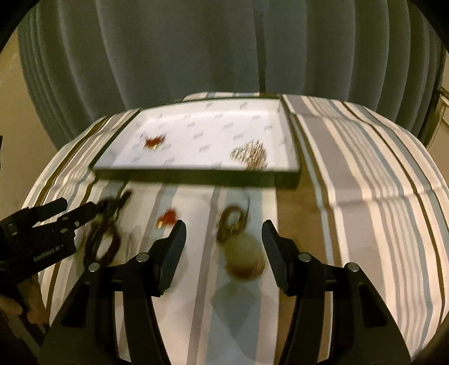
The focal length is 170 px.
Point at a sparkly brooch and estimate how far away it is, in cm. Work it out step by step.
Location: (251, 154)
Edge pixels: (230, 155), (266, 154)
Size in the image = √((266 - 230)² + (155 - 154)²) = 36 px
True size ≈ 5.3 cm
Distance from the camera = focal length · true size / size in the image = 170 · 5.3 / 36 = 25.0 cm
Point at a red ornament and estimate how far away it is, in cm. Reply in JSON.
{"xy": [169, 218], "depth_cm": 18.5}
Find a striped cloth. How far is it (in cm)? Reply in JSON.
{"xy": [370, 202], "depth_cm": 16.5}
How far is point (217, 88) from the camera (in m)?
0.640
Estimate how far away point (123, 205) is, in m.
0.211
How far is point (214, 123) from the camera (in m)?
0.319
